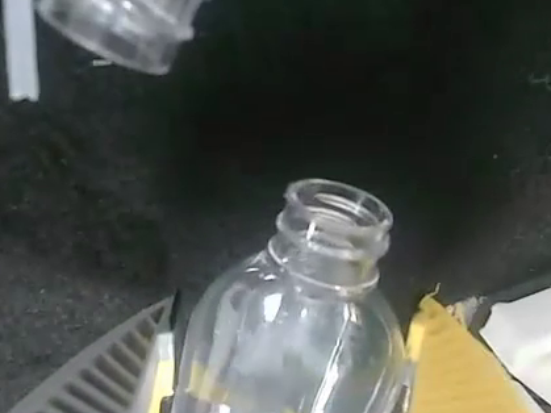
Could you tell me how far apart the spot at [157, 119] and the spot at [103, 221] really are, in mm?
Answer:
It comes to 25 mm.
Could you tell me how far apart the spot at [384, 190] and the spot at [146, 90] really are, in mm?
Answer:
It comes to 55 mm.
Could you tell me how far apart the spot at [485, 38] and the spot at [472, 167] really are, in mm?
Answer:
It comes to 27 mm.
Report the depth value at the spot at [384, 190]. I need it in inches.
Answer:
Maybe 5.2 in.
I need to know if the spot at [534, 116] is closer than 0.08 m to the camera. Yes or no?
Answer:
No.
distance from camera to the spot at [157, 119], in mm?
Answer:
Estimated at 115 mm.
